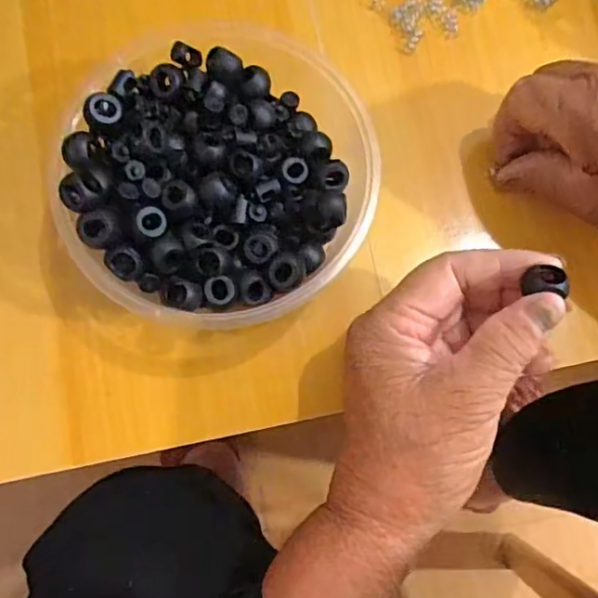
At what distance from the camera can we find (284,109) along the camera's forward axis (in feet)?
0.94

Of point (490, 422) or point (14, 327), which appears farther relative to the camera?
point (14, 327)

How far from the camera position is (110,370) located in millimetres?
289

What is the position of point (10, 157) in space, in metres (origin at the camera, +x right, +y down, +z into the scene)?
(-0.157, -0.077, 0.313)

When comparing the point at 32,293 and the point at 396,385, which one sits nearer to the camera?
the point at 396,385

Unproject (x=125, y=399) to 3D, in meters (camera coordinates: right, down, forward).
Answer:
(-0.086, 0.050, 0.286)

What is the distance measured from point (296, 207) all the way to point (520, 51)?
173mm

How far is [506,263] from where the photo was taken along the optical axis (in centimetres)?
23.6

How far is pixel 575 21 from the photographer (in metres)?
0.34

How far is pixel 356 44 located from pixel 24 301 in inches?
9.18

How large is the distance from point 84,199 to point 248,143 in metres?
0.08

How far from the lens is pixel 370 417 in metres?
0.23

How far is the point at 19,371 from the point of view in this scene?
0.29m

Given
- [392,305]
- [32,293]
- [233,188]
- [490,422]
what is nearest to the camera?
[490,422]

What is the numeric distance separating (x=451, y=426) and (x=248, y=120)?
169 millimetres

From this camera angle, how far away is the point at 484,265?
0.779 feet

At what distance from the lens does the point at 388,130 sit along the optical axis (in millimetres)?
325

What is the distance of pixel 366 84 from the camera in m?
0.33

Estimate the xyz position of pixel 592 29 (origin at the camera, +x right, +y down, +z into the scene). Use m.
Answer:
(0.174, -0.159, 0.339)

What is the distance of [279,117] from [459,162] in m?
0.10

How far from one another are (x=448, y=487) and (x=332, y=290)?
0.401 ft

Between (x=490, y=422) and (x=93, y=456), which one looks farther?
(x=93, y=456)

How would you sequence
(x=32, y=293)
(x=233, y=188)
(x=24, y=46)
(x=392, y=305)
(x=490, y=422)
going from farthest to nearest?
(x=24, y=46)
(x=32, y=293)
(x=233, y=188)
(x=392, y=305)
(x=490, y=422)
